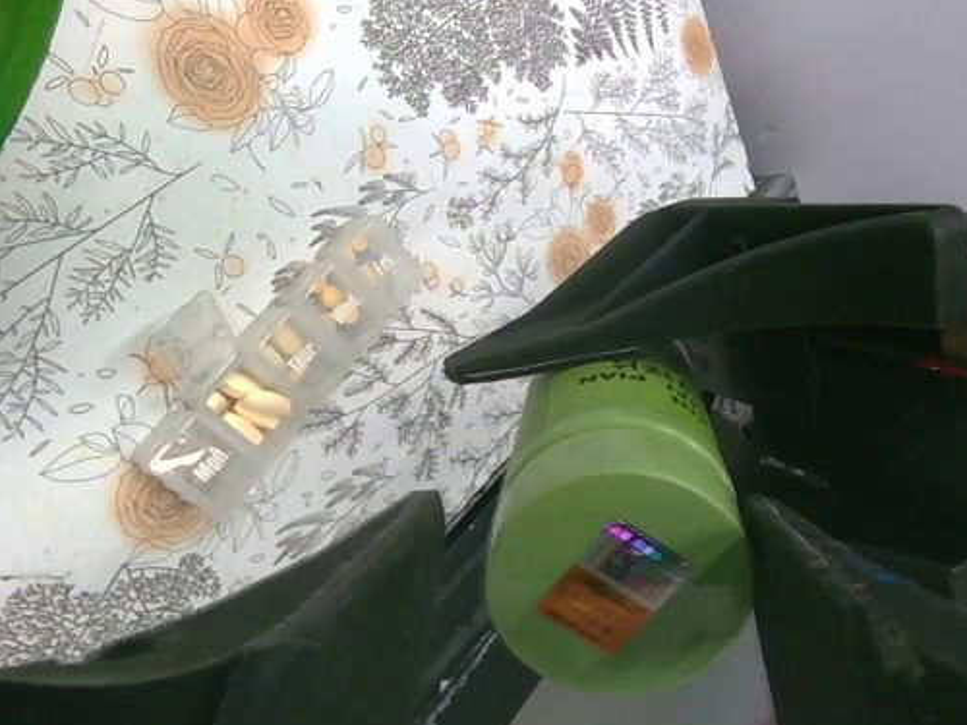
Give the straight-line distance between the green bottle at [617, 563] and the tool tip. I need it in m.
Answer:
0.017 m.
